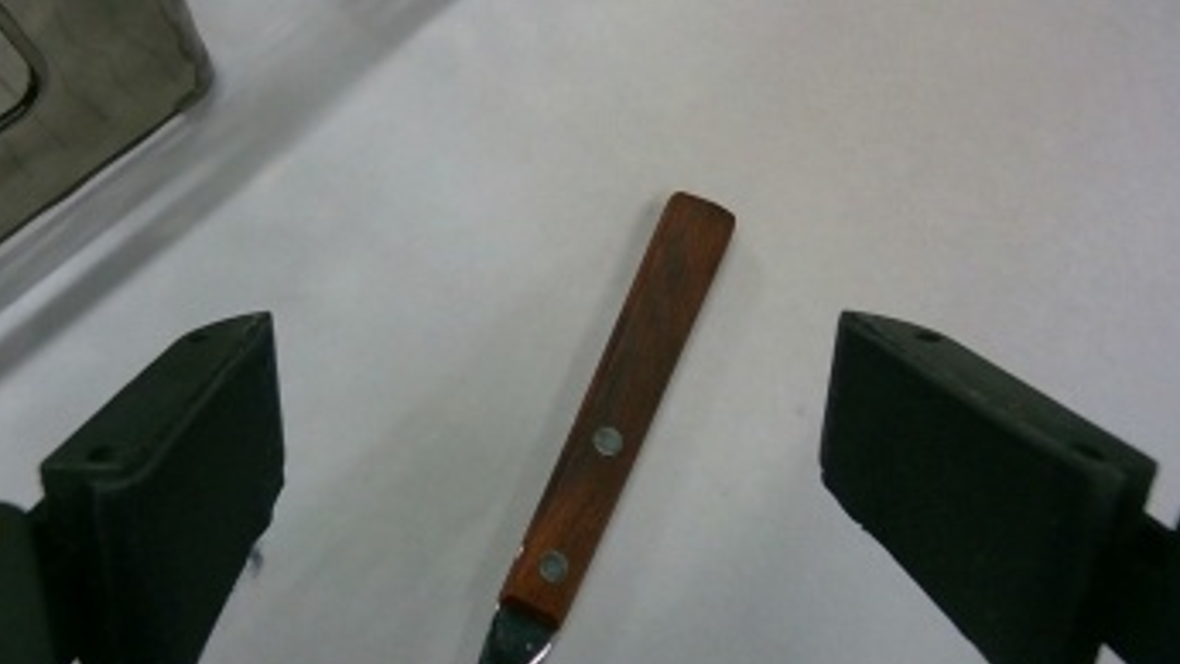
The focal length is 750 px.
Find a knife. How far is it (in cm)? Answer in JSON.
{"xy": [620, 405], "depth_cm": 15.6}
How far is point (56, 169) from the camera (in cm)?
15.8
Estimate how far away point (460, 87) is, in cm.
18.6
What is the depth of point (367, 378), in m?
0.162
